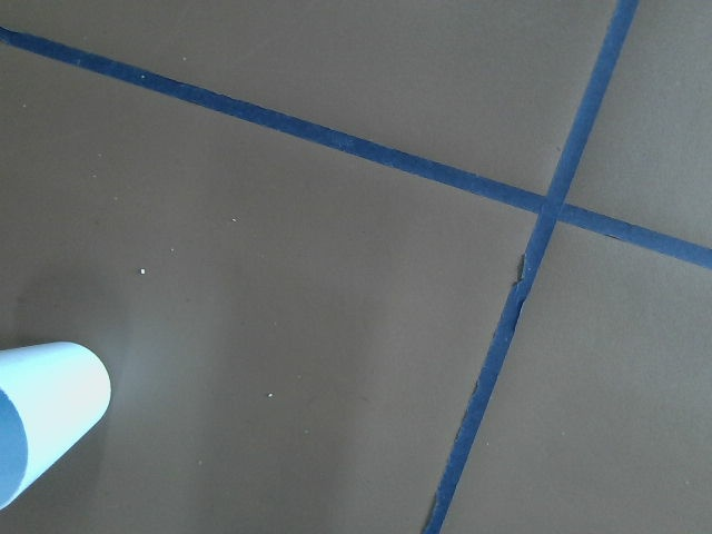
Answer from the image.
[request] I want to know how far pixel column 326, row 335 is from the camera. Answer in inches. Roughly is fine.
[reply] 12 inches
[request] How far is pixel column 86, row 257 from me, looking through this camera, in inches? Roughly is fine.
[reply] 12 inches
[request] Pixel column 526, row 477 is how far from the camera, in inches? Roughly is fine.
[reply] 12 inches
